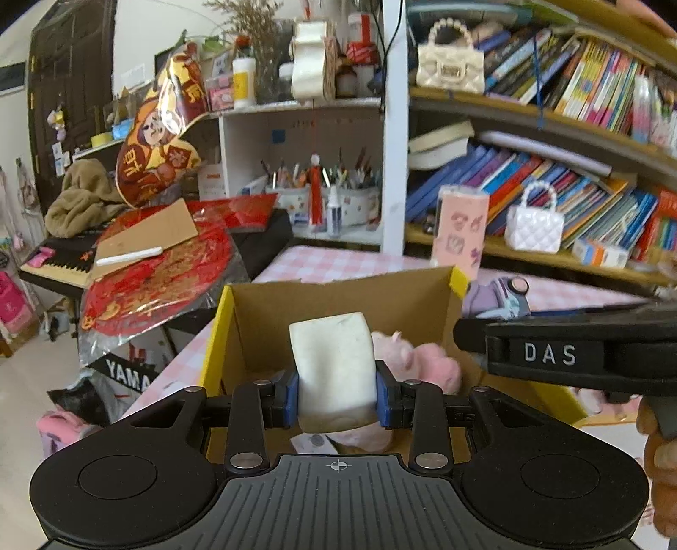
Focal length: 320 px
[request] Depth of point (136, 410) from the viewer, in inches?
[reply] That's 11.2 in.
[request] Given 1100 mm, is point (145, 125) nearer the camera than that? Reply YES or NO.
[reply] YES
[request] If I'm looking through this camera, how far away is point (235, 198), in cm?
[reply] That's 69.3 cm.
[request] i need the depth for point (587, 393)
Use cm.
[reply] Point (587, 393) sits about 28.6 cm away.
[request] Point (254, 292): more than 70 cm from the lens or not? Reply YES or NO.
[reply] NO
